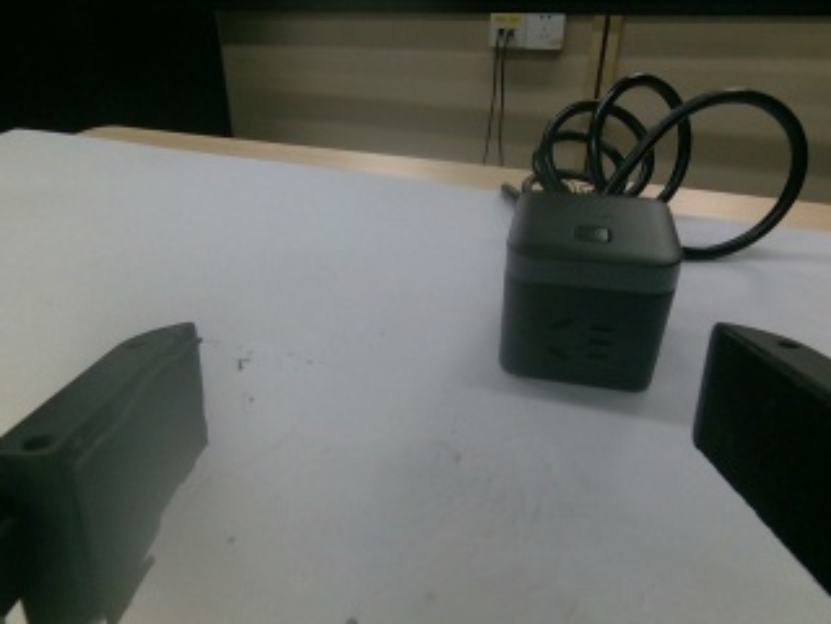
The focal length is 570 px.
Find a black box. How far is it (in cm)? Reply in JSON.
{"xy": [593, 243], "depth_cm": 19.7}
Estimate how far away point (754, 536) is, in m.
0.160
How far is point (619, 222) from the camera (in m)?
0.211
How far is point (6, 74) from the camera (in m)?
0.931
